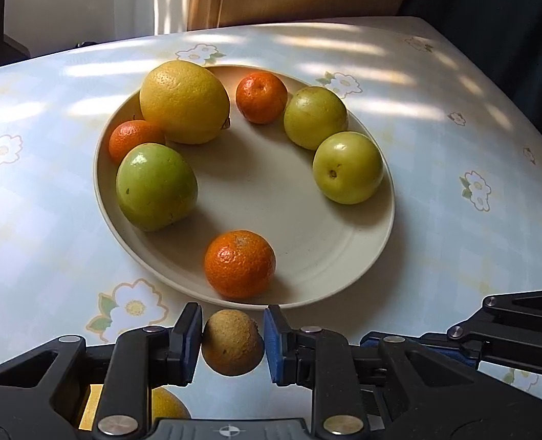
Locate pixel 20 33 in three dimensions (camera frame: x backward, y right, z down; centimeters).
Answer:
(-73.9, -62.7, -48.8)

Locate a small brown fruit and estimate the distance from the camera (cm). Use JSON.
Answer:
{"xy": [232, 349], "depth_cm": 14.0}

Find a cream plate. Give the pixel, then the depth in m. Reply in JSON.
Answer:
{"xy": [340, 254], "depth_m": 0.240}

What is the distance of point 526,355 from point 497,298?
0.037m

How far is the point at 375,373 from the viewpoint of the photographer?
98 mm

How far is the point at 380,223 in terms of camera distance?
243 mm

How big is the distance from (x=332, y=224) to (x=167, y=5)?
46.9 centimetres

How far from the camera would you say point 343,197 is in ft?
0.804

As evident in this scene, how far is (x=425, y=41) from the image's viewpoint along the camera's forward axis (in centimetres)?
46.6

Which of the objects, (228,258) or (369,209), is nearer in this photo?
(228,258)

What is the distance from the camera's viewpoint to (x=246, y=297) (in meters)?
0.197

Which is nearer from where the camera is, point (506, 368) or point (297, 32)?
point (506, 368)

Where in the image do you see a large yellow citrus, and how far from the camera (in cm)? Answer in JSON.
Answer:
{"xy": [184, 103], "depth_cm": 22.5}

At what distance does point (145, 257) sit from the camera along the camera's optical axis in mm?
199

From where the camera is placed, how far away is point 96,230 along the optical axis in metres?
0.217

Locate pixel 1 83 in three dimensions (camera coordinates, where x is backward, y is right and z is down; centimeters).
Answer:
(-26.5, -23.8, -12.5)

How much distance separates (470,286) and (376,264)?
0.084m

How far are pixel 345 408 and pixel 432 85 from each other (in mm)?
419

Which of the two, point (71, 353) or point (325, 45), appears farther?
point (325, 45)

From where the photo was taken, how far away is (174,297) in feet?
0.682
